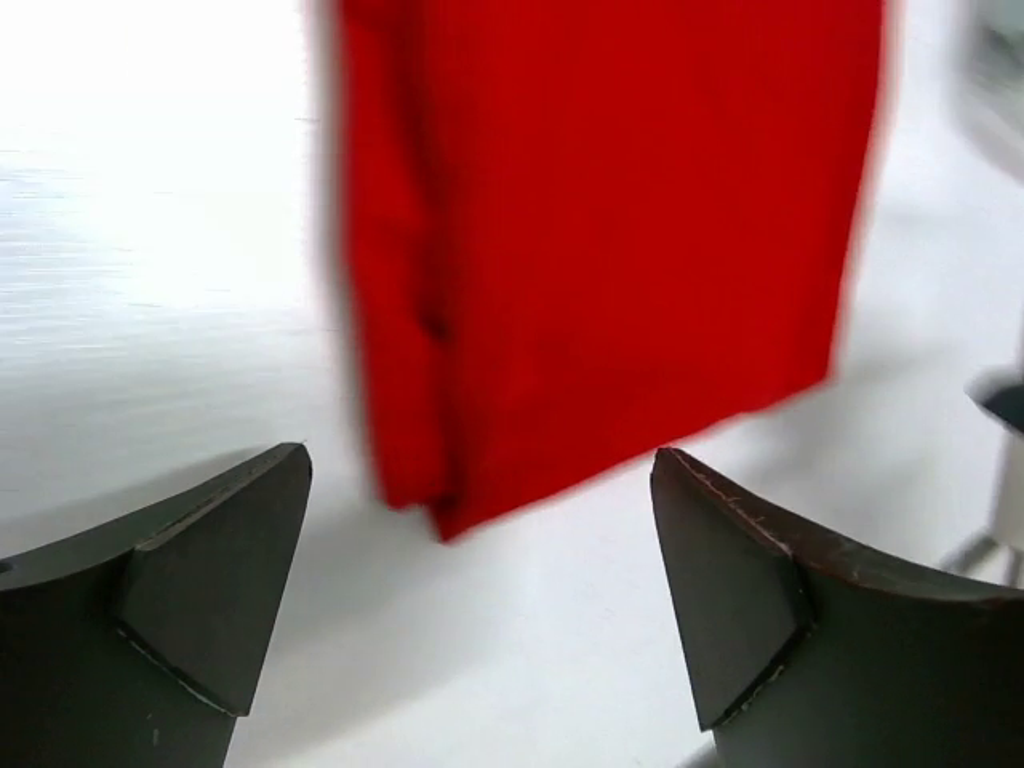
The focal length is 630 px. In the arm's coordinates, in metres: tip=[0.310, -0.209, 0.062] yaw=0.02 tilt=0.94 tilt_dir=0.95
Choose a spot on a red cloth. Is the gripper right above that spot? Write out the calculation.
Red cloth: pixel (602, 191)
Going straight down, the gripper lands at: (389, 427)
Error right in the picture: about 0.082 m
Error up in the picture: about 0.072 m
Picture right, in the arm's axes = (cos(yaw), sin(yaw)) = (cos(0.02), sin(0.02)) = (1.000, 0.020)
Picture up, in the arm's axes = (-sin(yaw), cos(yaw)) = (-0.020, 1.000)
Move = error right * picture right + error up * picture up = 0.082 * (1.000, 0.020) + 0.072 * (-0.020, 1.000) = (0.081, 0.074) m
New position = tip + move = (0.310, -0.209) + (0.081, 0.074) = (0.391, -0.135) m
Length of the move = sqrt(0.081^2 + 0.074^2) = 0.110 m
Lined up (within 0.02 m)? 0.110 >= 0.02, so no
